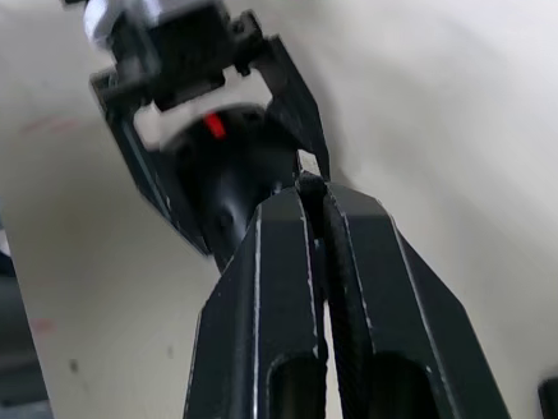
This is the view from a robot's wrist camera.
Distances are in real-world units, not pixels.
Query: Estimate the distance that separates point (358, 72) and point (356, 170).
Result: 6.5 cm
Query: camera to point (356, 170) distance pls
Result: 23.7 cm
Query: Report the depth value at point (285, 56).
Result: 23.2 cm
Query: At what distance from the camera does point (358, 72) appear?
Result: 26.9 cm
Query: Range to point (399, 147)?
Result: 24.2 cm
Query: Say the depth of point (256, 137).
Result: 22.3 cm
Query: Please report the distance between the lens and point (234, 155).
Result: 21.8 cm
